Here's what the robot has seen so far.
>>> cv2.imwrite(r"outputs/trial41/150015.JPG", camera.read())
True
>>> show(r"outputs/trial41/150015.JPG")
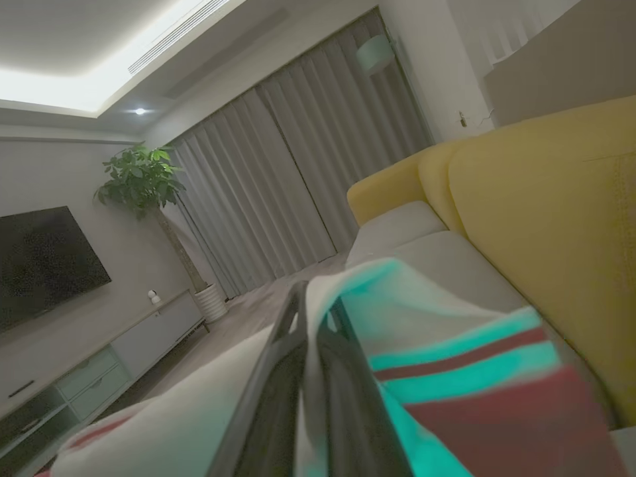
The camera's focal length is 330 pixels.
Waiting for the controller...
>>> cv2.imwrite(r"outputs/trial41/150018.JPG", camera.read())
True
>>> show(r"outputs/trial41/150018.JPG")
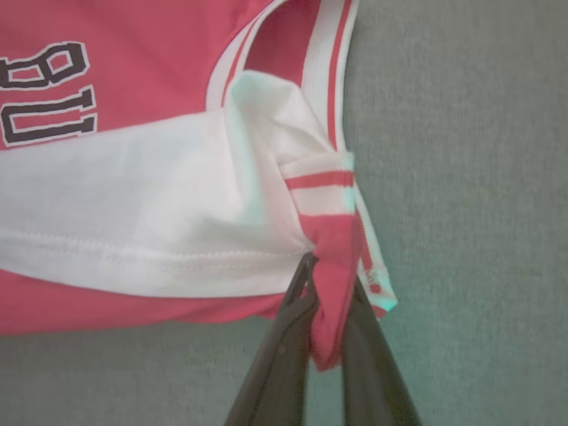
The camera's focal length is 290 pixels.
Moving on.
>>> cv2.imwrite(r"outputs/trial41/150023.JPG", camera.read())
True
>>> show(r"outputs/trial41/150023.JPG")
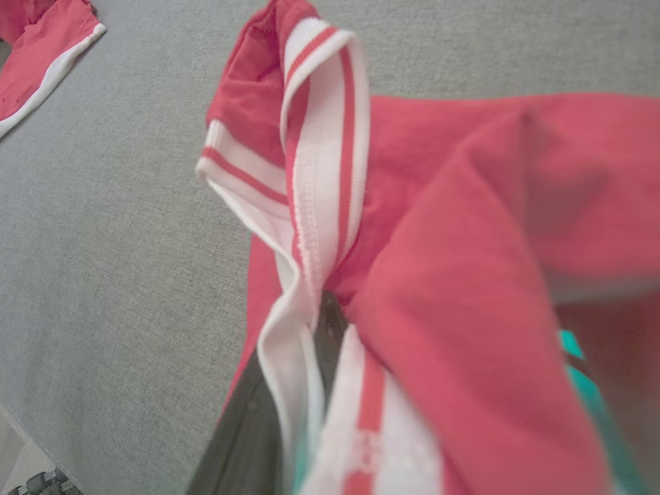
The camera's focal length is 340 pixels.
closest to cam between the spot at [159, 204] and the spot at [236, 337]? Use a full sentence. Of the two, the spot at [159, 204] and the spot at [236, 337], the one nearest the camera is the spot at [236, 337].
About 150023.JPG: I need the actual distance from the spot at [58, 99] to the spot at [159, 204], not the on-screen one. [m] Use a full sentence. The distance from the spot at [58, 99] to the spot at [159, 204] is 0.22 m.
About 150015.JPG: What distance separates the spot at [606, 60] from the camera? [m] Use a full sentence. The camera is separated from the spot at [606, 60] by 0.73 m.
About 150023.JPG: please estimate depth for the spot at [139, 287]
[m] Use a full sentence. Along the camera's viewing axis, the spot at [139, 287] is 0.18 m out.
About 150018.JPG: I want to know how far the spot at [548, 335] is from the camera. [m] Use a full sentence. From where the picture was taken, the spot at [548, 335] is about 0.12 m away.
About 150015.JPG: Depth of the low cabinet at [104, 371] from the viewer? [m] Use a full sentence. The camera is separated from the low cabinet at [104, 371] by 2.07 m.
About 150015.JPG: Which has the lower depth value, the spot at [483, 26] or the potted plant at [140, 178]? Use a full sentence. Of the spot at [483, 26] and the potted plant at [140, 178], the lower depth value goes to the spot at [483, 26].
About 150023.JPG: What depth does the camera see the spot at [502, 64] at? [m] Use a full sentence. Measured from the camera, the spot at [502, 64] is 0.15 m away.
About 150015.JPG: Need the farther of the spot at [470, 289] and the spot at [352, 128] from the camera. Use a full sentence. From the camera's viewpoint, the farther of the spot at [470, 289] and the spot at [352, 128] is the spot at [352, 128].
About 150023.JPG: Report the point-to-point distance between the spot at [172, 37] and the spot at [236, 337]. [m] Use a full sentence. From the spot at [172, 37] to the spot at [236, 337] it is 0.25 m.
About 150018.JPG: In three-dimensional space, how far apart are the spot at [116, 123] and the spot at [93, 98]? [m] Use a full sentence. The actual distance between the spot at [116, 123] and the spot at [93, 98] is close to 0.02 m.
